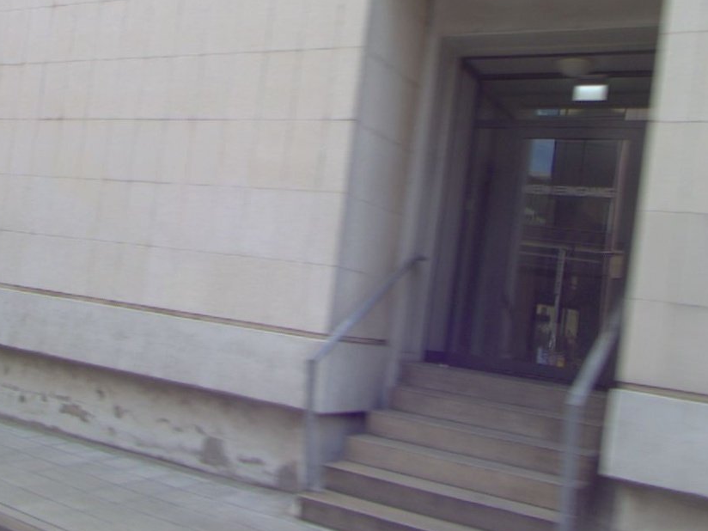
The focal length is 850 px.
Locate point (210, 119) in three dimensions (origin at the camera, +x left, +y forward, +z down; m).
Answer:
(1.13, 6.66, -1.11)

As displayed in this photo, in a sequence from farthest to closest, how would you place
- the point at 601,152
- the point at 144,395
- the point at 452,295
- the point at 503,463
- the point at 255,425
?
the point at 601,152
the point at 452,295
the point at 144,395
the point at 255,425
the point at 503,463

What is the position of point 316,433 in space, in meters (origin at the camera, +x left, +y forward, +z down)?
(0.27, 6.17, 1.18)

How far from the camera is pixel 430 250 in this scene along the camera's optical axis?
23.8 feet

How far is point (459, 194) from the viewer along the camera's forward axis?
310 inches

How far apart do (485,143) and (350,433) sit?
12.4ft

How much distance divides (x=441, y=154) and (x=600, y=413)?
8.16 feet

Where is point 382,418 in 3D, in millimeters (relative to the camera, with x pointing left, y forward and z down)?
(-207, 6226, 1085)

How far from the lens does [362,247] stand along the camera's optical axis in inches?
251

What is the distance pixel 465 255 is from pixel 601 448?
324 centimetres

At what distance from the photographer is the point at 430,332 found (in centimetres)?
759

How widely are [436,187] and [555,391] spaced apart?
1998 mm

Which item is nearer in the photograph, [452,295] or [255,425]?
[255,425]

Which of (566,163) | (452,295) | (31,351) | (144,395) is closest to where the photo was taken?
(144,395)

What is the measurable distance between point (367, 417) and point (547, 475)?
139 cm

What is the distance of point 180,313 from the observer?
661 cm

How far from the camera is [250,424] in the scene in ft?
20.9

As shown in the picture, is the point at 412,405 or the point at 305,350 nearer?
the point at 305,350

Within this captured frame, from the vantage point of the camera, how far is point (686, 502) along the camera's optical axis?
4.98m

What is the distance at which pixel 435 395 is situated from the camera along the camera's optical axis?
255 inches

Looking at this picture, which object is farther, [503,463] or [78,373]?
[78,373]

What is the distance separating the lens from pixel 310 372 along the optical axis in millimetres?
5529

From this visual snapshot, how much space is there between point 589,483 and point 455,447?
90 centimetres
